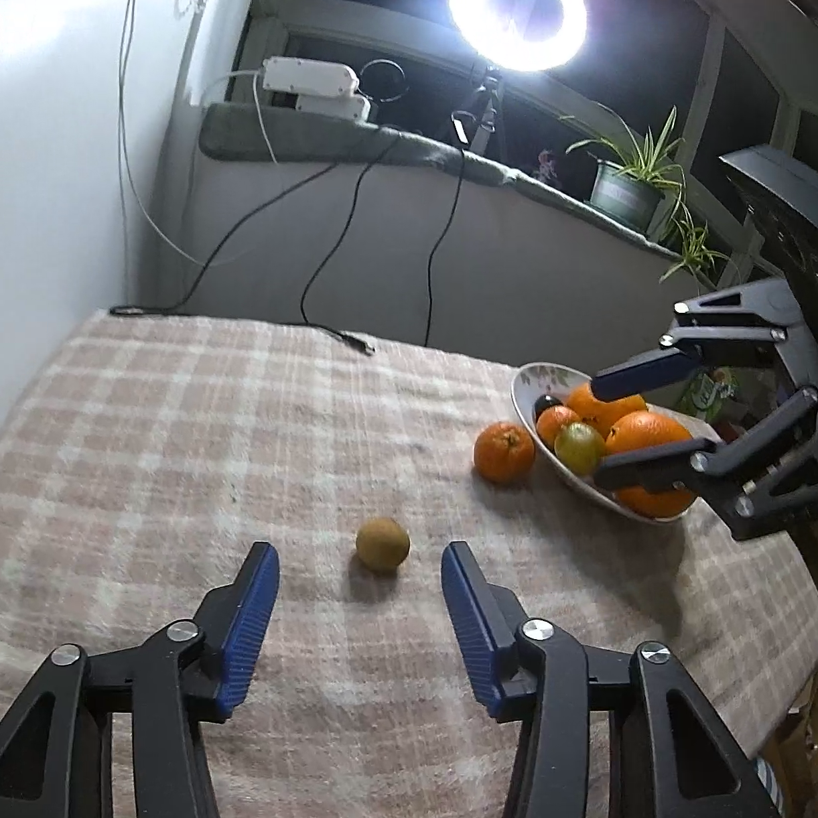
> With col = 1 - int(2 * x / width), which index would the pink-and-white checked cloth at <167, 470> get, column 1 or column 0?
column 1
> To push the green-yellow fruit at <577, 445> off the farther of the photo's left and right edges, which side of it do I poke, left or right?
right
> If the robot shifts sideways to the camera's left, does it go away from or toward the green-yellow fruit at <577, 445>?
away from
